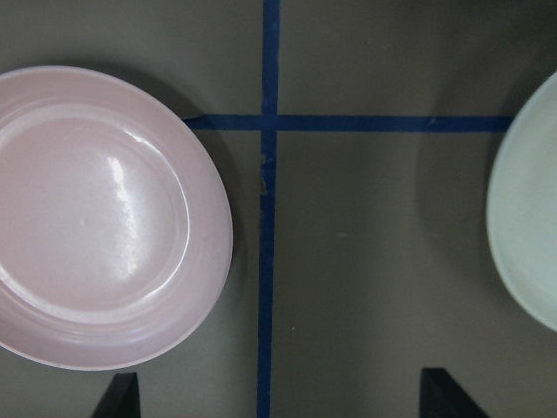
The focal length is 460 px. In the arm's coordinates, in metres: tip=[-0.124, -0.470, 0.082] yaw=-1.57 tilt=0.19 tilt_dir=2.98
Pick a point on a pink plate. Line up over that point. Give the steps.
Pink plate: pixel (75, 218)
Where the gripper would land: (268, 244)
Offset right in the picture ≈ -0.116 m
Offset up in the picture ≈ 0.019 m
Picture right, in the arm's axes = (cos(yaw), sin(yaw)) = (cos(-1.57), sin(-1.57)) = (0.001, -1.000)
Picture up, in the arm's axes = (-sin(yaw), cos(yaw)) = (1.000, 0.001)
Move = offset right * picture right + offset up * picture up = -0.116 * (0.001, -1.000) + 0.019 * (1.000, 0.001) = (0.019, 0.116) m
Target = tip + move = (-0.124, -0.470) + (0.019, 0.116) = (-0.105, -0.354) m
Distance to move = sqrt(0.019^2 + 0.116^2) = 0.118 m
Lined up already (within 0.02 m)? 0.118 >= 0.02, so no
